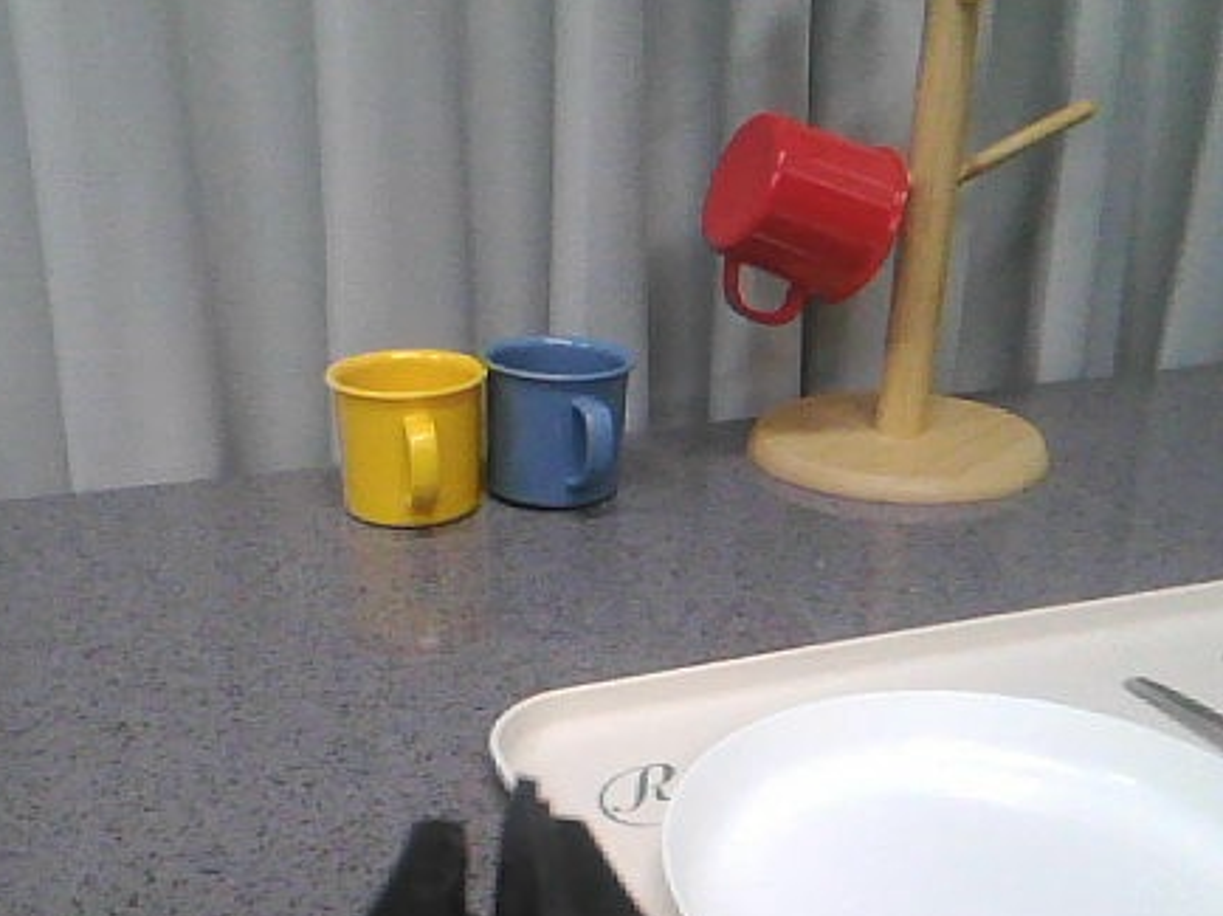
Q1. Is the 20 cm opening of the gripper too small for the red mug? Answer yes or no.
A1. No.

Q2. Which way does the wooden mug tree have to go in the picture to reach the red mug? Up or down?
A2. up

